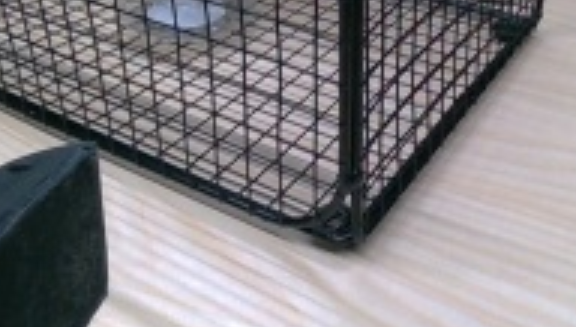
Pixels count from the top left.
> Compare the depth of point (31, 280) and point (136, 205); which is closer to the camera?
Point (31, 280).
> Compare the depth of point (526, 40) and point (397, 127); which is closer to the camera?
Point (397, 127).
> Compare the depth of point (184, 310) and point (262, 121); which is closer to the camera?
Point (184, 310).
